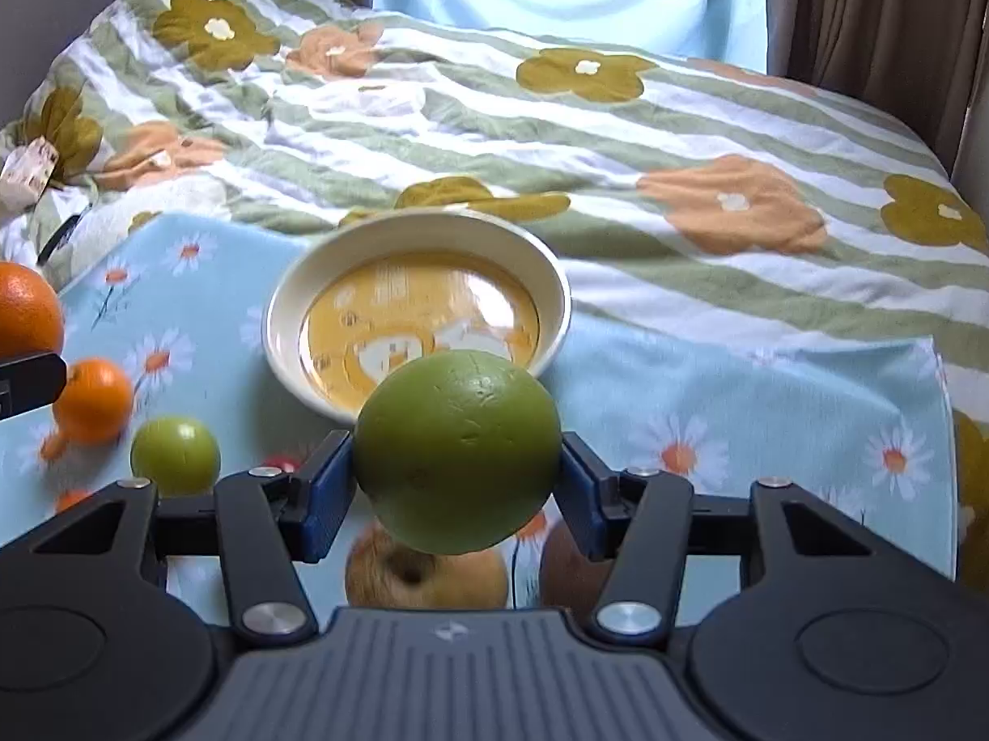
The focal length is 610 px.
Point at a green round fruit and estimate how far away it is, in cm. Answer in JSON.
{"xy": [457, 437], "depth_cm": 11.8}
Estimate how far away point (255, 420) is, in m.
0.37
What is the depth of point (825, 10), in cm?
107.6
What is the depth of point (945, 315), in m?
0.56
